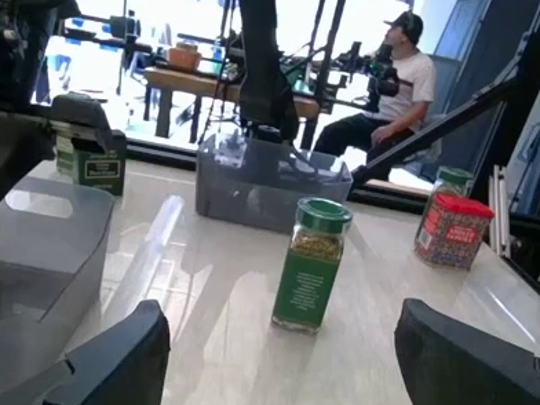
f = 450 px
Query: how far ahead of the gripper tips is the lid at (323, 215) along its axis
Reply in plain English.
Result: Approx. 26.4 cm.
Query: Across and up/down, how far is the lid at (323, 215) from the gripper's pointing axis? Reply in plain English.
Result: Shift 5.9 cm right and 4.6 cm down.
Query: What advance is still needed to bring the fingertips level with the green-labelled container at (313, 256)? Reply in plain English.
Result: Close to 26.7 cm.
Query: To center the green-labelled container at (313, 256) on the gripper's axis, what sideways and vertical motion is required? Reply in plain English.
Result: Move 5.4 cm right and 8.4 cm down.
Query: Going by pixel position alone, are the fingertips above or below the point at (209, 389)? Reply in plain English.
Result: The fingertips appear above the point at (209, 389) in the picture.
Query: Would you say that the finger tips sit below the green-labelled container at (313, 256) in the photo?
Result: Yes.
